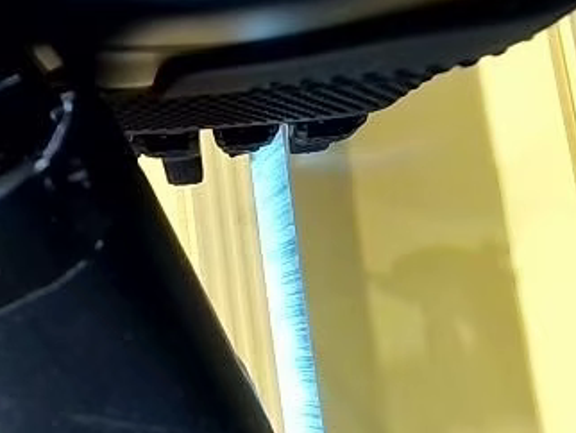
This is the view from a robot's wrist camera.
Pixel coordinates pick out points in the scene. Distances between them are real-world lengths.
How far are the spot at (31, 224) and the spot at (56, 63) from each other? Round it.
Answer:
Around 0.02 m, point to point.
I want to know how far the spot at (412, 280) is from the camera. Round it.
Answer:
Depth: 0.73 m.
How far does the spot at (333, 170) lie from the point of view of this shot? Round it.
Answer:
Close to 0.86 m.
